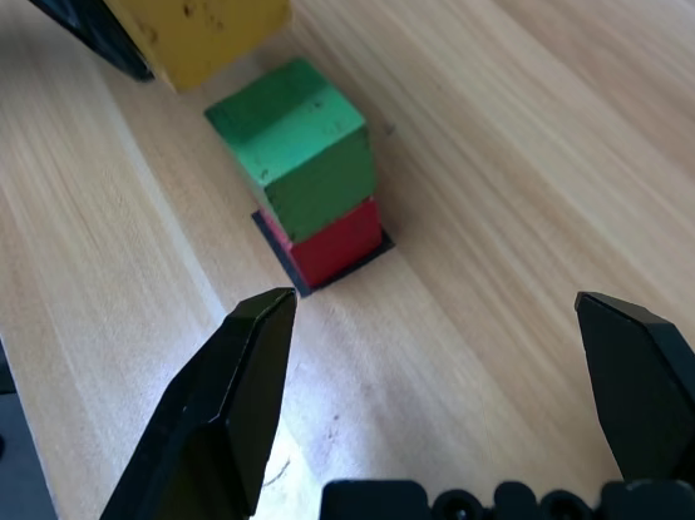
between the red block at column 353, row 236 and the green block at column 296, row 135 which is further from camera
The red block.
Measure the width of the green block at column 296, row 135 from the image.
4.1 cm.
